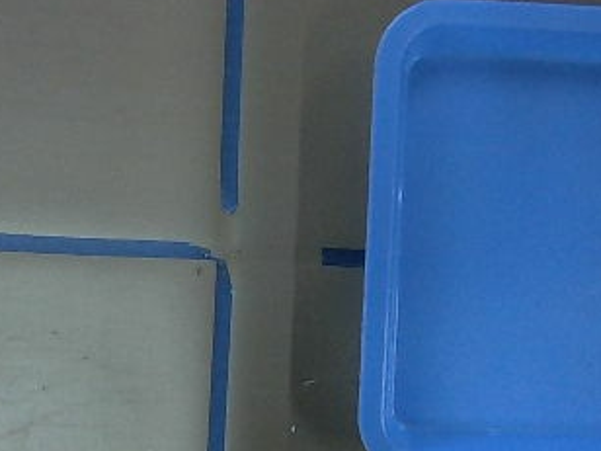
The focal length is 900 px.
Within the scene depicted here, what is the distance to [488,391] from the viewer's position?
527 mm

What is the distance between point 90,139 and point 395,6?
185 mm

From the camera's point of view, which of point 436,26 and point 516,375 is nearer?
point 436,26

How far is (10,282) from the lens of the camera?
1.650 ft

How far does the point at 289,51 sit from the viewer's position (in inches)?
20.11

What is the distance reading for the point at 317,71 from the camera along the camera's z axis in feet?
1.682

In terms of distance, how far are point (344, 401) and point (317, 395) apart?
1.6 centimetres

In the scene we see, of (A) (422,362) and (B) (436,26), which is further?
(A) (422,362)

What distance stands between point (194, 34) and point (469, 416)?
10.59 inches

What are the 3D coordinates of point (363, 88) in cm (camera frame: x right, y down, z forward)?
(3.5, -7.6, 51.5)

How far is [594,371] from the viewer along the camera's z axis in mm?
531

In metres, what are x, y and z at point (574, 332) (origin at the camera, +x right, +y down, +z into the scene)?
(0.158, 0.062, 0.529)

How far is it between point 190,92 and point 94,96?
0.175 feet

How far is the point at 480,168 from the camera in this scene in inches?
20.49

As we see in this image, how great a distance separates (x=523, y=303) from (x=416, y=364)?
7.1cm

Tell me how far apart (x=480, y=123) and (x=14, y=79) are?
26.2cm

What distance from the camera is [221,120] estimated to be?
0.509m

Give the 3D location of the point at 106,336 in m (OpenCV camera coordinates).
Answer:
(-0.111, 0.064, 0.509)

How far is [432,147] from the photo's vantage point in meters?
0.517

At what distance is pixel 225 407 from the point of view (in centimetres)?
51.6
